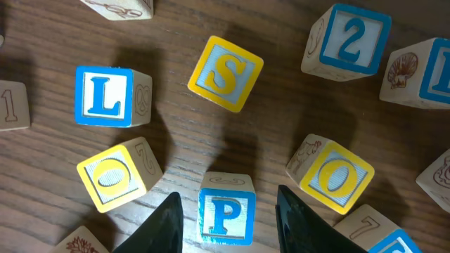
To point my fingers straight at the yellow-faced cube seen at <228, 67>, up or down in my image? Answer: up
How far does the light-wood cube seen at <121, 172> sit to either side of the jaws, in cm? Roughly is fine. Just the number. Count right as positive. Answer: -5
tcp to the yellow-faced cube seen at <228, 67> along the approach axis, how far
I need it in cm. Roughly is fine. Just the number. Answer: 4
